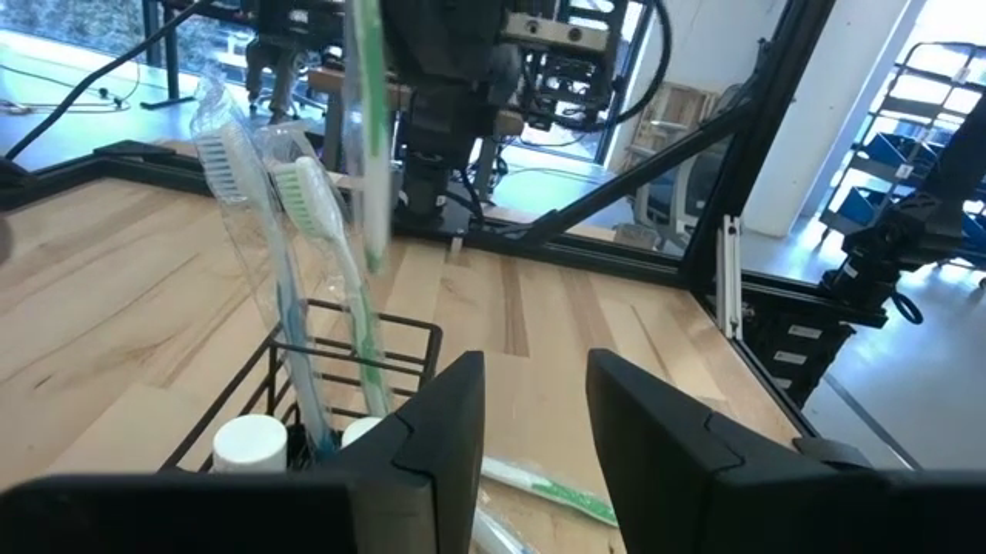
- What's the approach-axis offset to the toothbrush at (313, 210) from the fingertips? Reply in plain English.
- The forward distance from the fingertips along the approach axis to the toothbrush at (313, 210) is 77 millimetres.
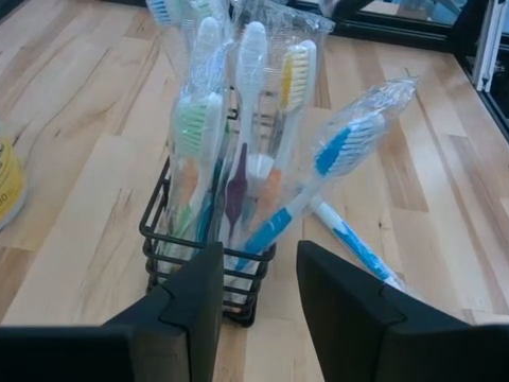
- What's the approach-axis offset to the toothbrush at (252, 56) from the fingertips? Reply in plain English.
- The forward distance from the fingertips along the approach axis to the toothbrush at (252, 56) is 63 millimetres.
